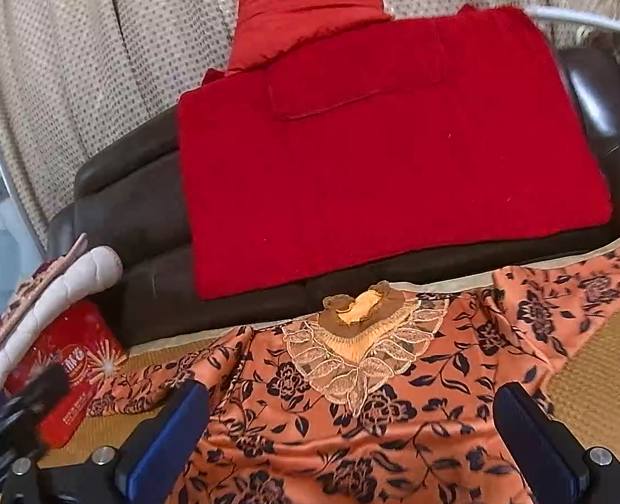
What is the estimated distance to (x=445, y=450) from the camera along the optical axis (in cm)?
27.1

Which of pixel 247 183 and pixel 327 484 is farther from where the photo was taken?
pixel 247 183

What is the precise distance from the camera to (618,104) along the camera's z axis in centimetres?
45.9

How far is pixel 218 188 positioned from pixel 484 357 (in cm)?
52.2

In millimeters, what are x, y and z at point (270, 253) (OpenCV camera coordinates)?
(-68, 2, 587)

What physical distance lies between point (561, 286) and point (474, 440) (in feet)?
0.886

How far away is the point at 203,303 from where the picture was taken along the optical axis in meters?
0.623

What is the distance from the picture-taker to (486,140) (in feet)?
1.647

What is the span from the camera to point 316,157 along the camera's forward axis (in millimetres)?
578

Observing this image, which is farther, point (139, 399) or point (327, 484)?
point (139, 399)

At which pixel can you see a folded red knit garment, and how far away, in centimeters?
[382, 156], 54.7 centimeters

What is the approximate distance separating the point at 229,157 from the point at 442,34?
478mm

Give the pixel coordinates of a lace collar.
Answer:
(352,368)

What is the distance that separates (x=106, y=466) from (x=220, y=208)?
0.585 meters

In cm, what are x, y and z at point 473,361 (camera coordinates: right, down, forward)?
(19.1, 12.8, 35.5)

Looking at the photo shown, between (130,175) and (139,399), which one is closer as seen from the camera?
(139,399)

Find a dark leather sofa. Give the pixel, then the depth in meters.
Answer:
(132, 222), 0.667 meters

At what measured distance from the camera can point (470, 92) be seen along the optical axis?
515 millimetres

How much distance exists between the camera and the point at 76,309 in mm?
527

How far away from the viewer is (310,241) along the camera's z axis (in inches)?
22.51

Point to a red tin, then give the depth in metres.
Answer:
(70, 367), 0.472 metres
